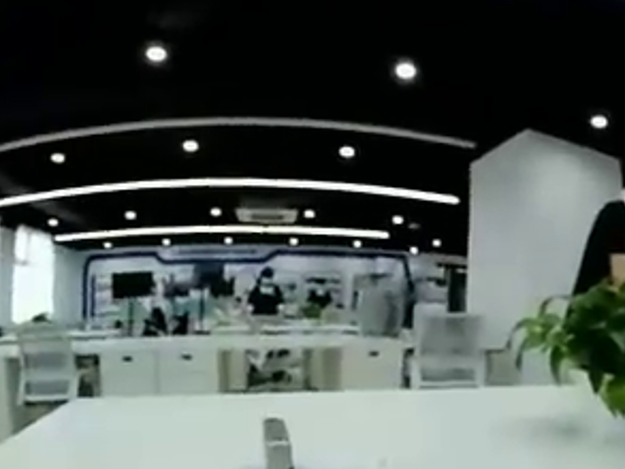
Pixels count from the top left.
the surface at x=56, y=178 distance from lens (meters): 4.83
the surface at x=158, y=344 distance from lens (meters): 2.60
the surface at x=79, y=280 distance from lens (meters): 5.90
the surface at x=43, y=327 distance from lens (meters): 2.55
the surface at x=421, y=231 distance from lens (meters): 5.19
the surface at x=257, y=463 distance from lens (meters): 0.57
